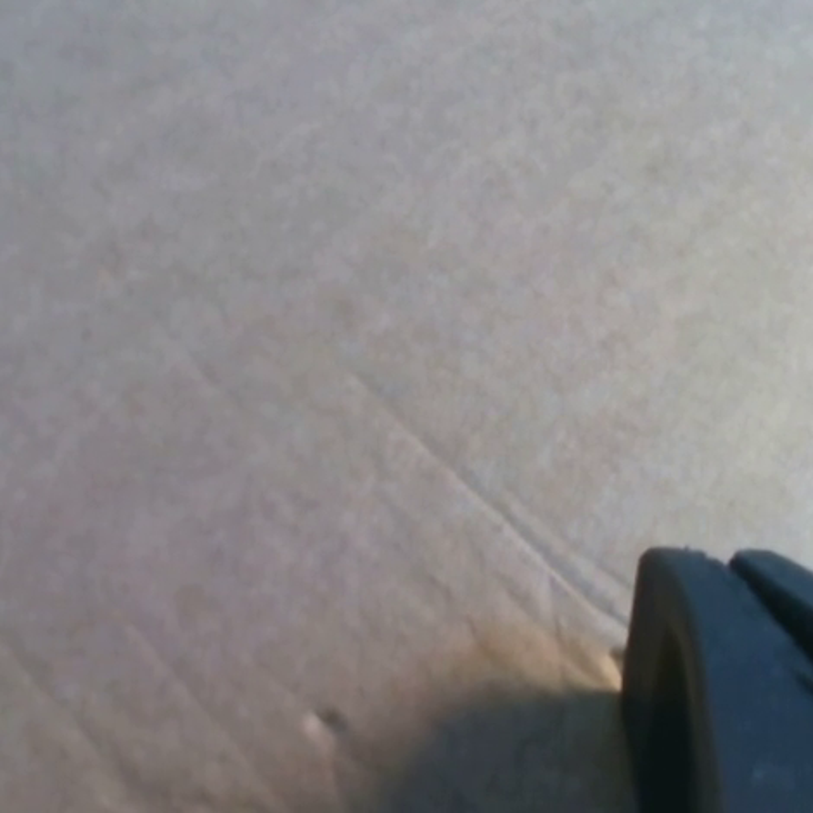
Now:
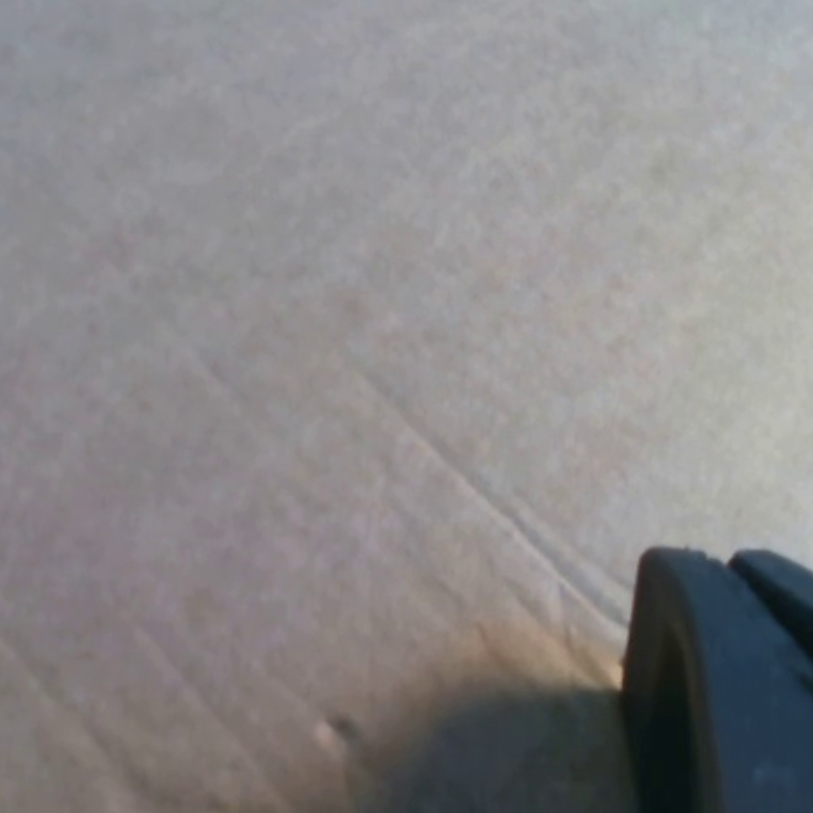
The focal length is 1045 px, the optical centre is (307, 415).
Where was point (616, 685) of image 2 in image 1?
moved
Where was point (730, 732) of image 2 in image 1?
on the gripper
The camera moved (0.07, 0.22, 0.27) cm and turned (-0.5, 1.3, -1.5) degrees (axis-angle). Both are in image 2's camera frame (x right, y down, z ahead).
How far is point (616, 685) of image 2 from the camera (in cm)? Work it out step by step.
Match in image 1: it moved, so can't triangulate
Depth ~ 12.1 cm
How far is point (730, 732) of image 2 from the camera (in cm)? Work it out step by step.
Match in image 1: it moves with the camera, so can't triangulate
Depth ~ 7.7 cm
